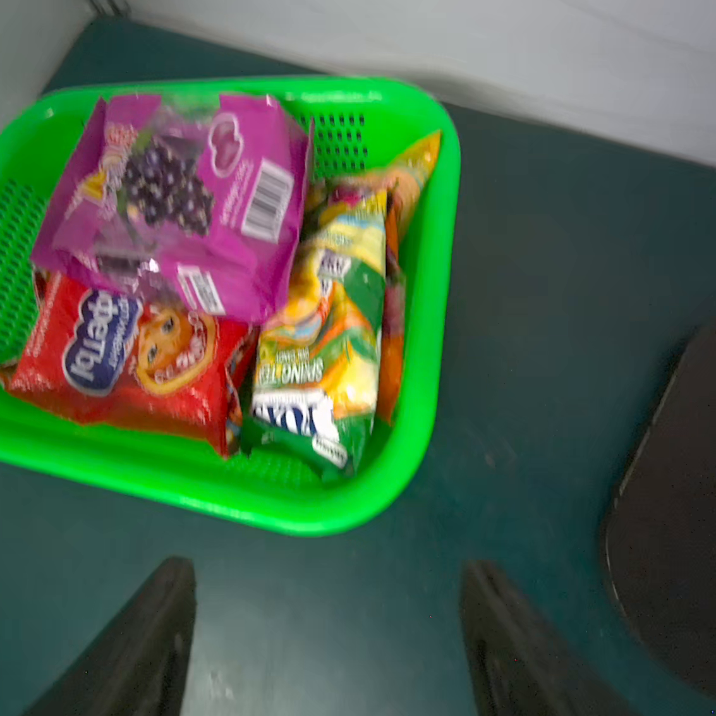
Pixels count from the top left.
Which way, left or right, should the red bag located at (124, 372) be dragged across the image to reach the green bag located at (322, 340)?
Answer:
Right.
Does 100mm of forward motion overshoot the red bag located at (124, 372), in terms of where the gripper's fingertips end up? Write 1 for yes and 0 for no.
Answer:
0
